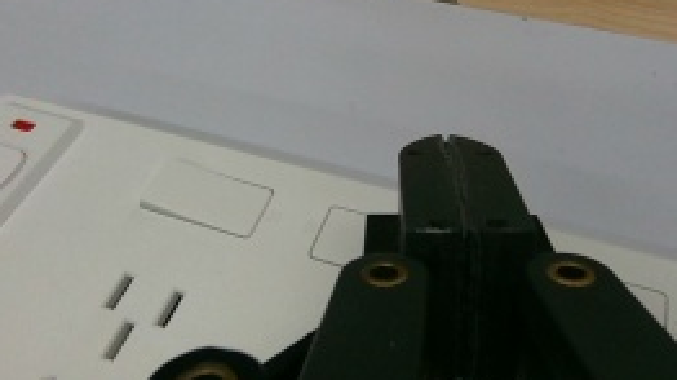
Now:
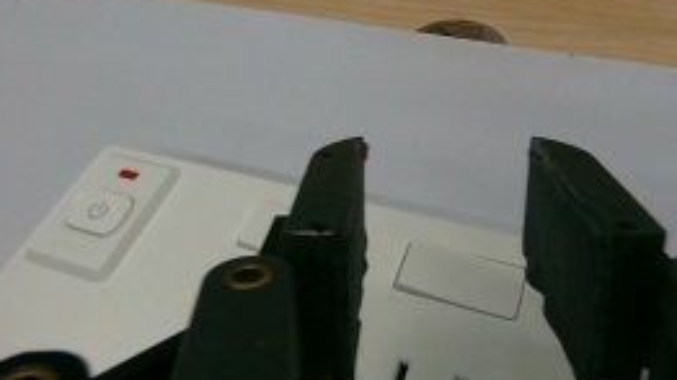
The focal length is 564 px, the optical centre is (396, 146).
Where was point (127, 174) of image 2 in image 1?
[22, 125]
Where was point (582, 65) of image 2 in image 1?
[534, 30]
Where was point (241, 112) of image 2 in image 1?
[166, 65]
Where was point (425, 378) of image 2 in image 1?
hidden
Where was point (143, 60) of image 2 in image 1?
[62, 6]
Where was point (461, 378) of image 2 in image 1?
hidden
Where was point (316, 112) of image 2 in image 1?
[248, 68]
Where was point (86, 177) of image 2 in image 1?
out of view
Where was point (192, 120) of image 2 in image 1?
[111, 72]
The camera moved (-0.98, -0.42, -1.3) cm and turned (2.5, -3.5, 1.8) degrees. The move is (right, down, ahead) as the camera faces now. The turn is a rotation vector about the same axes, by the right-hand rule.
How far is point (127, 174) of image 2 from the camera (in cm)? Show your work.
Same point in image 1: (22, 125)
Lens distortion: small
Without the rotation = (22, 125) rotated by (-2.5, 3.5, -1.8) degrees = (70, 161)
Parallax in x = 70 - 127 = -57 px
Pixels from centre = 70 - 396 = -326 px
Depth = (focal length * move right - pixels from centre * move ahead) / parallax = (564 * (-0.98) - (-326) * (-1.3)) / (-57) = (-552.72 - 423.8) / (-57) = -976.52 / (-57) = 17.1 cm
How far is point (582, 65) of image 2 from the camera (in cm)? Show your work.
Same point in image 1: (534, 30)
Lens distortion: small
Without the rotation = (534, 30) rotated by (-2.5, 3.5, -1.8) degrees = (566, 49)
Parallax in x = 566 - 582 = -16 px
Pixels from centre = 566 - 396 = 170 px
Depth = (focal length * move right - pixels from centre * move ahead) / parallax = (564 * (-0.98) - 170 * (-1.3)) / (-16) = (-552.72 - (-221)) / (-16) = -331.72 / (-16) = 20.7 cm
